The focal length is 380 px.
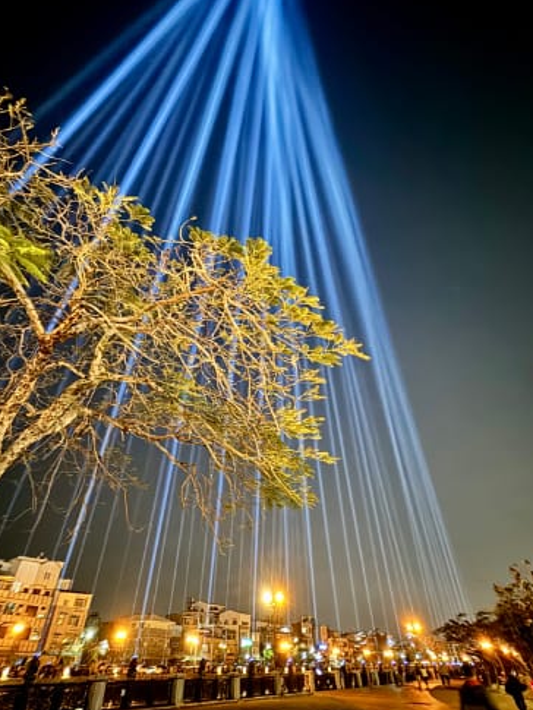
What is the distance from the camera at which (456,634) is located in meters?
48.2

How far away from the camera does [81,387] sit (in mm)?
7633

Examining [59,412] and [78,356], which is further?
[78,356]

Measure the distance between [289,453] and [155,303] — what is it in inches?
158

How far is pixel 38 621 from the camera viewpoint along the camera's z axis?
59.0m

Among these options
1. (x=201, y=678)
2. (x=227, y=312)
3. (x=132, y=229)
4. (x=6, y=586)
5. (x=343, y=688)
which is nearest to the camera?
(x=227, y=312)

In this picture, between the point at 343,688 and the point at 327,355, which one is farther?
the point at 343,688

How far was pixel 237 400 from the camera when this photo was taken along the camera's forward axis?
7.50 meters

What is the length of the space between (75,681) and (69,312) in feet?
43.3

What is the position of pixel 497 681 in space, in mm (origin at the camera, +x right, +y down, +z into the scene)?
(18786, 26313, 35406)

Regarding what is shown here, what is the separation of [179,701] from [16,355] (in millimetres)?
15837

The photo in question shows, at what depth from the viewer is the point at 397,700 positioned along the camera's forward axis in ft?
77.9

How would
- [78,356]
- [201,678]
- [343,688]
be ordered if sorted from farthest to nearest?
[343,688], [201,678], [78,356]

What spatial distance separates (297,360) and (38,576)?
7757 centimetres

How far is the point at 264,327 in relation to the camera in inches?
266

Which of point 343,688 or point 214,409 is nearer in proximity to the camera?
point 214,409

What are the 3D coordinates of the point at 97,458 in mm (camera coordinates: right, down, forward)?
(-3607, 2132, 8126)

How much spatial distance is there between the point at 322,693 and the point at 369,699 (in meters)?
3.17

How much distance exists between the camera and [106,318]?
615 cm

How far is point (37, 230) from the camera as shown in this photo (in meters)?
6.63

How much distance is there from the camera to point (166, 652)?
2582 inches

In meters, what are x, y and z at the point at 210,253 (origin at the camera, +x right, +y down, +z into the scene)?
(-1.05, -1.90, 6.67)

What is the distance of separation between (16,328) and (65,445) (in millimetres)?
2684
